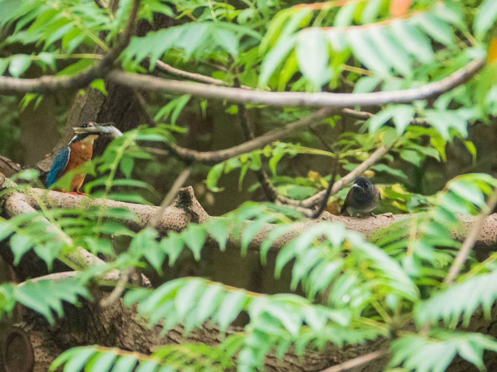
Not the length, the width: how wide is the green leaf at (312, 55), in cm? 4.3
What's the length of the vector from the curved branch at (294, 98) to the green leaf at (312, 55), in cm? 6.4
